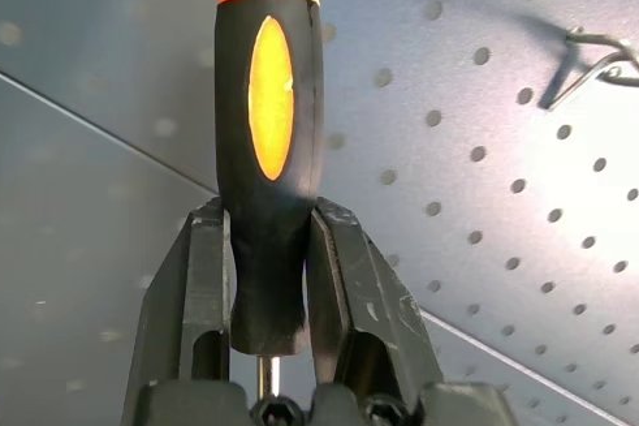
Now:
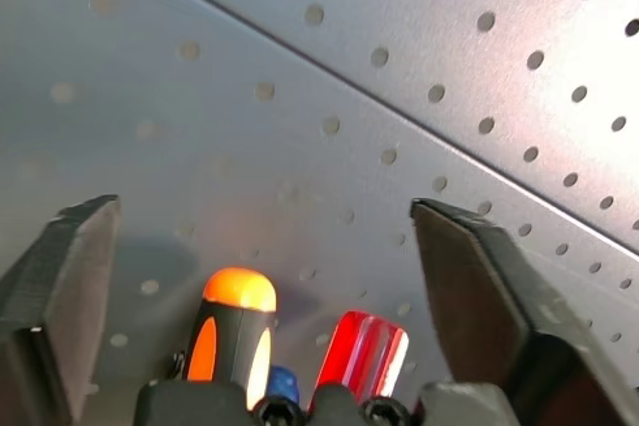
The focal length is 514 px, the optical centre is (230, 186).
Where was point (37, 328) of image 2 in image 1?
on the gripper
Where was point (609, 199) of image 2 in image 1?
[574, 364]
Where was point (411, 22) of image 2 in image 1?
[419, 237]
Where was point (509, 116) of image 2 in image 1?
[492, 302]
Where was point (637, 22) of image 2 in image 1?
[592, 238]
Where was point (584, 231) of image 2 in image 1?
[553, 389]
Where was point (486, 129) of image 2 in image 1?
[473, 311]
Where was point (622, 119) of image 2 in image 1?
[583, 304]
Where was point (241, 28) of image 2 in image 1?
hidden
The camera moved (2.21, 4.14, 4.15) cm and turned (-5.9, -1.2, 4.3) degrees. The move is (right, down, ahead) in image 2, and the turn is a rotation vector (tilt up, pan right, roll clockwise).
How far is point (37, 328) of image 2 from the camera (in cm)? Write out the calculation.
Same point in image 1: it moves with the camera, so can't triangulate
Depth ≈ 7.3 cm
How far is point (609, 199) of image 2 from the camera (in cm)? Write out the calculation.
Same point in image 1: (574, 364)
Lens distortion: too large to triangulate
Depth ≈ 20.0 cm
